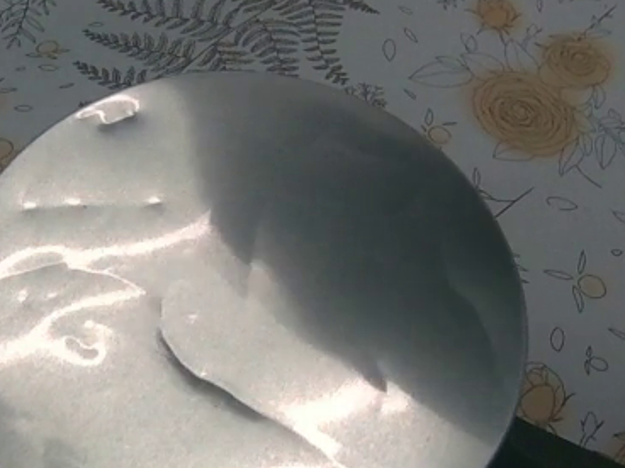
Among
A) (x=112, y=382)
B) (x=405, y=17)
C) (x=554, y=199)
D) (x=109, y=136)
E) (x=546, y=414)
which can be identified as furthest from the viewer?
(x=405, y=17)

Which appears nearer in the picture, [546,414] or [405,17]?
[546,414]

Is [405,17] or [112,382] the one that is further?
[405,17]

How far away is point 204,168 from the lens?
0.103 m

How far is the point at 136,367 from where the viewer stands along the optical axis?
0.278ft

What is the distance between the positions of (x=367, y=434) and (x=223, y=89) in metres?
0.062

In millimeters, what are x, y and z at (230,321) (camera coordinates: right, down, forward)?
(-11, 12, 90)

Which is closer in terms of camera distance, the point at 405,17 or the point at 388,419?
the point at 388,419

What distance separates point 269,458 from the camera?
8.1 centimetres

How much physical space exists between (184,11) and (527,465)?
0.763 feet

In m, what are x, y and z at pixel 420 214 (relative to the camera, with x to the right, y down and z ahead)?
(0.016, -0.003, 0.105)

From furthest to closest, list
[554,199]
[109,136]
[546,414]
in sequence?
[554,199], [546,414], [109,136]

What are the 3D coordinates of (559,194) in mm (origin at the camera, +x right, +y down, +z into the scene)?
(87, -14, 251)

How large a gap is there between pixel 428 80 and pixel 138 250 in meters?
0.202

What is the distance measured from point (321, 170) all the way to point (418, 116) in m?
0.163

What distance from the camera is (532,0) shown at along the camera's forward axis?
1.019 ft

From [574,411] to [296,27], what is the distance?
177 millimetres

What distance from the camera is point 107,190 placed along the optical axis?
99mm

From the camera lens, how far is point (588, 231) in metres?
0.243

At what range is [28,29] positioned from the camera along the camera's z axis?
255 mm

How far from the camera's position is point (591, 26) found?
307mm

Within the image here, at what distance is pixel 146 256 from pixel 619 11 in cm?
28.9

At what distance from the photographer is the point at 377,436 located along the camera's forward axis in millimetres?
84
